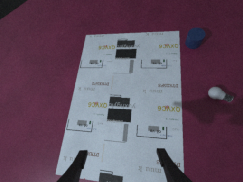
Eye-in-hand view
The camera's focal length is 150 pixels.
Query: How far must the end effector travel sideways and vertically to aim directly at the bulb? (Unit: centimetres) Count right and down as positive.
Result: (15.8, -1.6)
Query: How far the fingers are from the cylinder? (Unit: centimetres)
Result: 24.7
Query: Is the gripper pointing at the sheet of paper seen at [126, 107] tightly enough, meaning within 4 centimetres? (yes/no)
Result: Yes.
